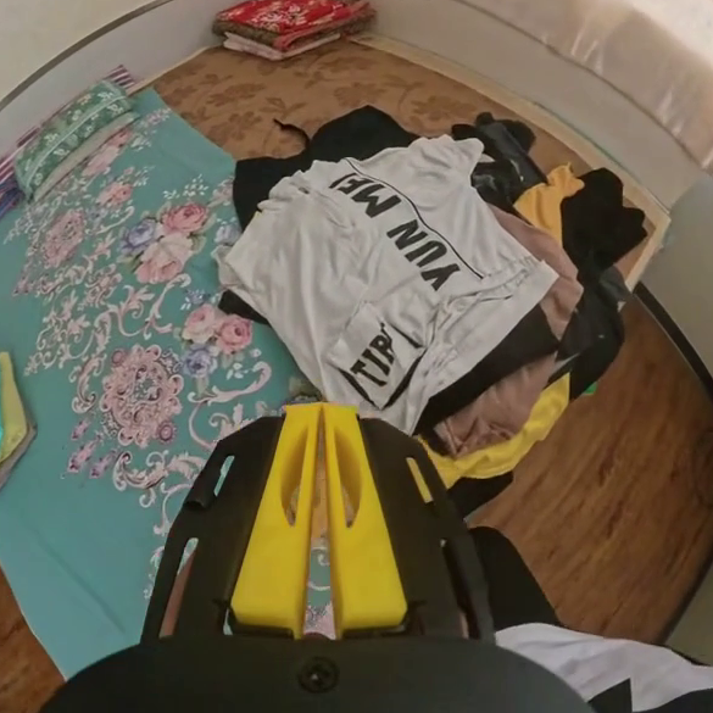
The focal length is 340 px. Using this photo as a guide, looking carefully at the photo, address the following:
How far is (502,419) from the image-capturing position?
679 millimetres

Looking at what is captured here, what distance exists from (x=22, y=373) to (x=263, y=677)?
129.0 centimetres

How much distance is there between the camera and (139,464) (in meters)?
0.70

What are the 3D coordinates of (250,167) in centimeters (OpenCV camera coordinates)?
(-31.8, -60.8, 98.1)

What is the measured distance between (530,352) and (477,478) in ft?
0.97

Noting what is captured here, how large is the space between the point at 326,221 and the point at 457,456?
605 mm

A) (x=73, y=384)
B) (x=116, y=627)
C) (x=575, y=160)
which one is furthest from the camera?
(x=575, y=160)

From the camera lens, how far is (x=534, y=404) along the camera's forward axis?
0.70 m

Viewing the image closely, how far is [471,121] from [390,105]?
29.3cm

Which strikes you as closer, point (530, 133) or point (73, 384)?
point (73, 384)

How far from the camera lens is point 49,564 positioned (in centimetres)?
58.2

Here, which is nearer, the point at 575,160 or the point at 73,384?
the point at 73,384

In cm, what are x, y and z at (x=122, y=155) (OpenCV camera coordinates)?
(-91.6, -86.7, 108.2)

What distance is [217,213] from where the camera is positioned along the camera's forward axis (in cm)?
94.8

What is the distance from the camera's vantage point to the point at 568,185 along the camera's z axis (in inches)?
37.09

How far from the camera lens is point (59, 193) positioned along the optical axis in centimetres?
103.6

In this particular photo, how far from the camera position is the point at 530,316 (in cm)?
73.7

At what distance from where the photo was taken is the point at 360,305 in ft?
2.34

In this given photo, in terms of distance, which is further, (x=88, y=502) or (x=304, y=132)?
(x=304, y=132)

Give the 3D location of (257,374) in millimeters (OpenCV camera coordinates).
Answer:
(-231, 39, 785)

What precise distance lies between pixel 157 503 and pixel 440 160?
1.16 meters

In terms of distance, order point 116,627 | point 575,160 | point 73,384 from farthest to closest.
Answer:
point 575,160 > point 73,384 > point 116,627

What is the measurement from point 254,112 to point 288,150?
31.9 centimetres
